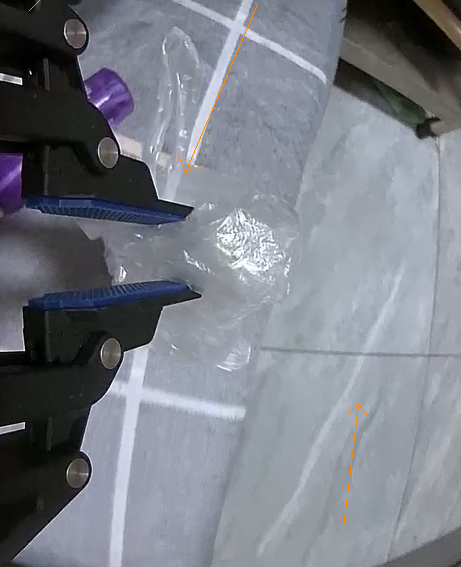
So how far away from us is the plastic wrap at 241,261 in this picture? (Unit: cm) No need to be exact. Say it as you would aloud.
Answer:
Twelve centimetres
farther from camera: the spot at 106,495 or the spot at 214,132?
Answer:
The spot at 214,132
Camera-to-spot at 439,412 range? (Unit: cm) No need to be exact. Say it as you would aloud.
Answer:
Sixty-six centimetres
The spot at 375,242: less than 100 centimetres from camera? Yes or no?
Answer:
Yes
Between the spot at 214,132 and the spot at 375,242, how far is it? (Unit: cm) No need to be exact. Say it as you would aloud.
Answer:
Forty-three centimetres
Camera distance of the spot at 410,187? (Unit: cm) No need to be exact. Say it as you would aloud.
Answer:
Sixty-two centimetres
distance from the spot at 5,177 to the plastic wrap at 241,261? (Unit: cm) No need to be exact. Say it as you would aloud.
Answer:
Twelve centimetres
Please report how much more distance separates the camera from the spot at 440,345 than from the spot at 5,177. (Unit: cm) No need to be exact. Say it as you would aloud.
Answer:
Forty-nine centimetres
